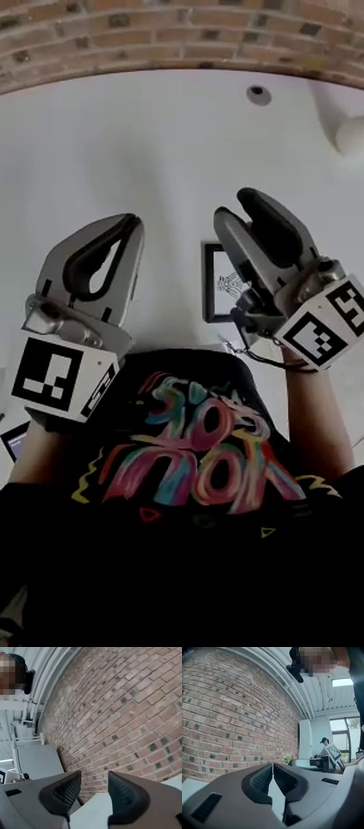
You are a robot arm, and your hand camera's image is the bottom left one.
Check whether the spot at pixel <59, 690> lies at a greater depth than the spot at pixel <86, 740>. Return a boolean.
True
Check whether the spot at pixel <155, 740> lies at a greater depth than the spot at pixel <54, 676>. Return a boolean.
False
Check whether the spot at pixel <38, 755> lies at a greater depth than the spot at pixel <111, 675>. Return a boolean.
True
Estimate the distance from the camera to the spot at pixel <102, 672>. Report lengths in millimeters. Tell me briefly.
Roughly 510 mm.
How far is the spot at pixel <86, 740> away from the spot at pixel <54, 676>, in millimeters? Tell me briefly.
About 1396 mm apart.
